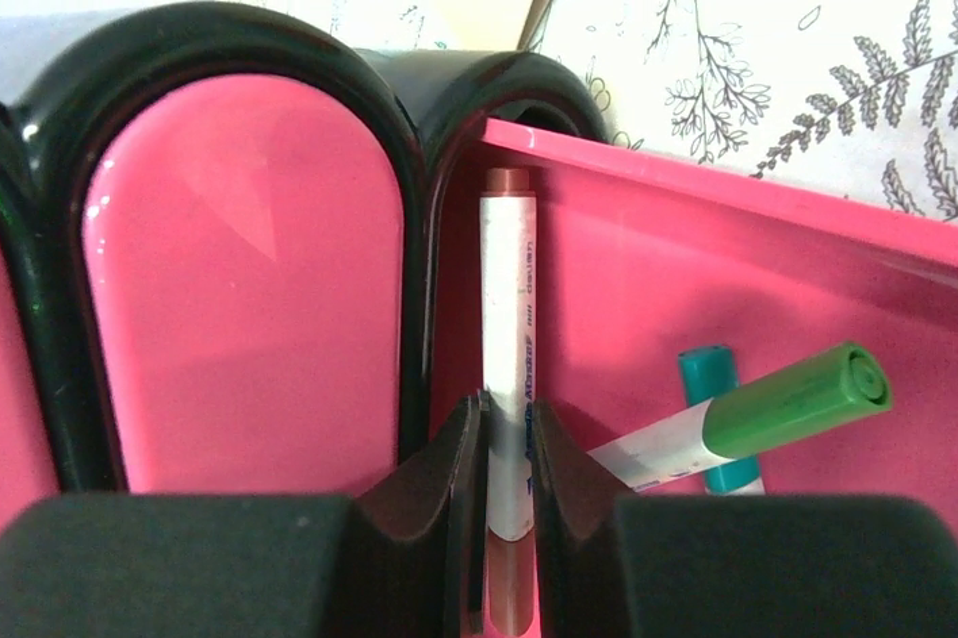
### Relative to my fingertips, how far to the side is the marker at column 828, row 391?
50 millimeters right

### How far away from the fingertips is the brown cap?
55 millimeters

